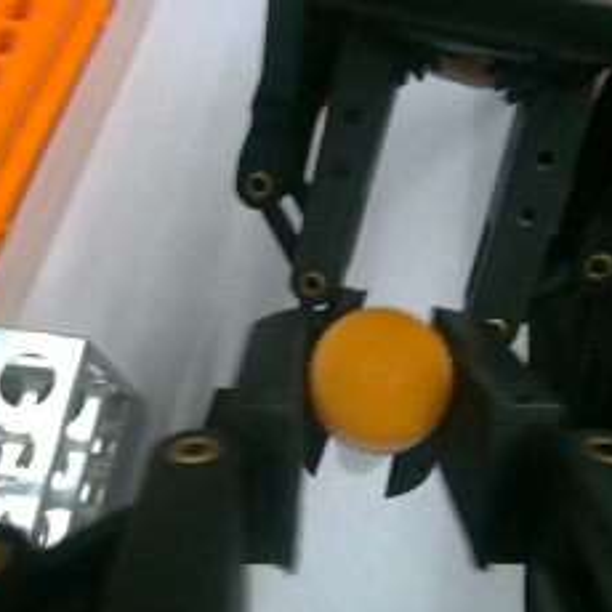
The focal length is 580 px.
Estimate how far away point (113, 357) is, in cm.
26.7
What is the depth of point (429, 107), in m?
0.329
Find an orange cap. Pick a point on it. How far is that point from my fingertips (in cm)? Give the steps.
Where the fingertips would meet: pixel (363, 357), depth ≈ 11.4 cm
Orange cap: pixel (381, 379), depth ≈ 8.5 cm
Ahead = object depth - fingertip depth = 8.5 - 11.4 = -2.9 cm
Right of the fingertips ≈ 0.0 cm
Down from the fingertips ≈ 0.1 cm
Distance = sqrt(ahead^2 + right^2 + down^2) = sqrt((-2.9)^2 + 0.0^2 + 0.1^2) = 2.9 cm
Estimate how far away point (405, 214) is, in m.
0.304
